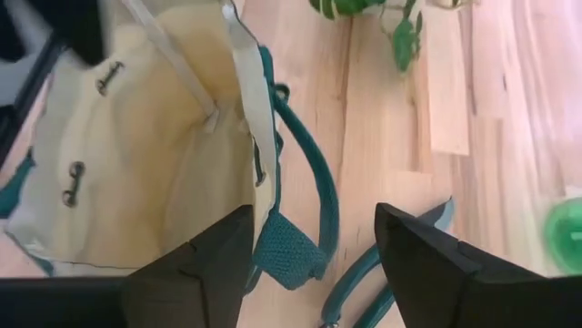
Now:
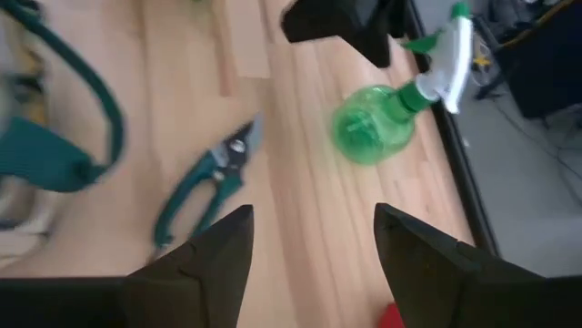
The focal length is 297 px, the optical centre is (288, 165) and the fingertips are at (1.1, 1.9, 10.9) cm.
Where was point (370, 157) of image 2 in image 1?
out of view
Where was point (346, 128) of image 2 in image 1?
[570, 234]
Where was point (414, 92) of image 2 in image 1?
out of view
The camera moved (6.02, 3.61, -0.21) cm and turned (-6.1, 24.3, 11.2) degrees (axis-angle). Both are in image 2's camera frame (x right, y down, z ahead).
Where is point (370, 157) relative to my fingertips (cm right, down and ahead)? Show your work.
Match in image 1: out of view, so can't triangulate
Depth by eye ≈ 34.9 cm
Right of the camera = (x - centre x) · depth / focal length = (370 - 288) · 34.9 / 297 = 9.6 cm
Down from the camera = (y - centre y) · depth / focal length = (157 - 165) · 34.9 / 297 = -0.9 cm
Offset = (right, down, depth) - fingertips = (9.6, -0.9, 34.9) - (1.1, 1.9, 10.9) = (8.5, -2.8, 24.0) cm
Between the fingers? no
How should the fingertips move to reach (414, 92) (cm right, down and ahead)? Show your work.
Match in image 1: out of view, so can't triangulate
Depth by eye ≈ 28.1 cm
Right of the camera = (x - centre x) · depth / focal length = (414 - 288) · 28.1 / 297 = 11.9 cm
Down from the camera = (y - centre y) · depth / focal length = (92 - 165) · 28.1 / 297 = -6.9 cm
Offset = (right, down, depth) - fingertips = (11.9, -6.9, 28.1) - (1.1, 1.9, 10.9) = (10.8, -8.8, 17.2) cm
Between the fingers? no
